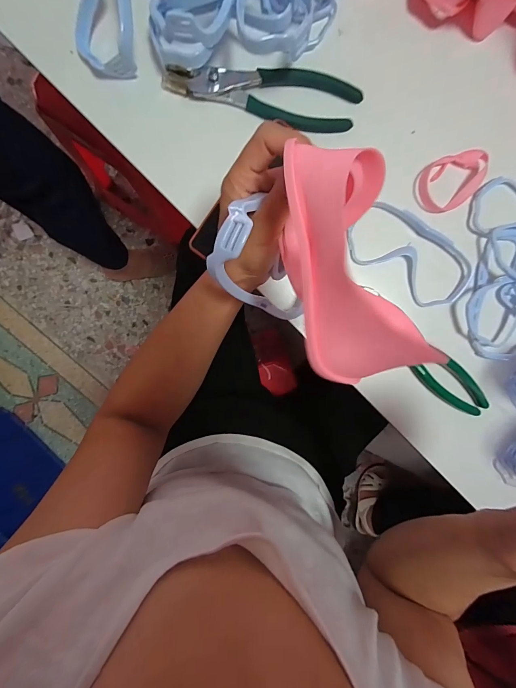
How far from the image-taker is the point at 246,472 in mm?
403

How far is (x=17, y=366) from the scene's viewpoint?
112.1 cm

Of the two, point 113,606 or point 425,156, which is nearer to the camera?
point 113,606

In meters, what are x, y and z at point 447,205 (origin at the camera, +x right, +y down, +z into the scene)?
(0.211, -0.155, 0.347)

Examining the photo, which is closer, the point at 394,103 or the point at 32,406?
the point at 394,103

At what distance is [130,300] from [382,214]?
975 mm

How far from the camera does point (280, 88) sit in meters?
0.332

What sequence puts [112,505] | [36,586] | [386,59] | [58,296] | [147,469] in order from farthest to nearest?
[58,296] > [386,59] > [147,469] > [112,505] > [36,586]

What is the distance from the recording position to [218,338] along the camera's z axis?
0.999 ft

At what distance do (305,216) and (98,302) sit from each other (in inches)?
44.27

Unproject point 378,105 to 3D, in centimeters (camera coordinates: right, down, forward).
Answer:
(13.1, -25.8, 33.7)

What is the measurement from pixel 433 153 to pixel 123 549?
0.469 metres

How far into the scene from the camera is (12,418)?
1.096 metres

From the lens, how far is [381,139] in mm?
343

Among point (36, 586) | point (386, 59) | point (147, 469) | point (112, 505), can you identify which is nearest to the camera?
point (36, 586)

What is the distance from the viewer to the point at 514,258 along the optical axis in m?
0.351

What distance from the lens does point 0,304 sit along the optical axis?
3.631 ft

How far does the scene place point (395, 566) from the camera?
317mm

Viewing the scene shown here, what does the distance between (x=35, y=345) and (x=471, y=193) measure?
1292 millimetres

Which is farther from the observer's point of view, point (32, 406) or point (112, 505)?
point (32, 406)

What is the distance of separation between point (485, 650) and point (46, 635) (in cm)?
94.5

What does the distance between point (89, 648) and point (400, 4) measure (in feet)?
1.957

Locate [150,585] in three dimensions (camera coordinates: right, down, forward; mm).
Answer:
(-64, 143, 184)
